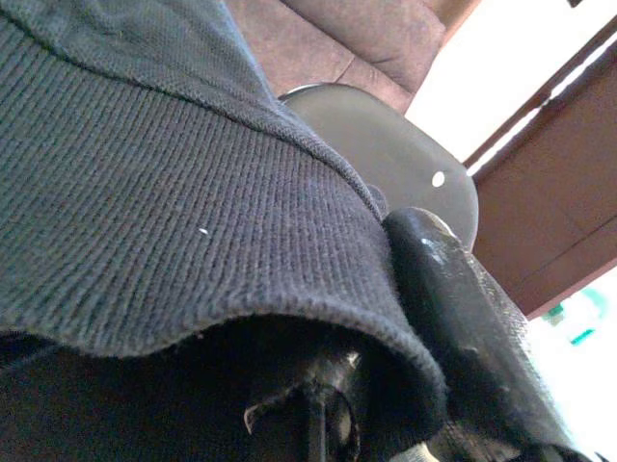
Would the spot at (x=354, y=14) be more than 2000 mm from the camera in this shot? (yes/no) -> no
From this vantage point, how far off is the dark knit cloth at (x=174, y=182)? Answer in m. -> 0.062 m
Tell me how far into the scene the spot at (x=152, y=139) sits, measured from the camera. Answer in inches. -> 2.6 in
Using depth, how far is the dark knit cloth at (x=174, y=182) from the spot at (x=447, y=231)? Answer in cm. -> 5.1 cm
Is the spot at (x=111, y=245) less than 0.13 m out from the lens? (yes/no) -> yes
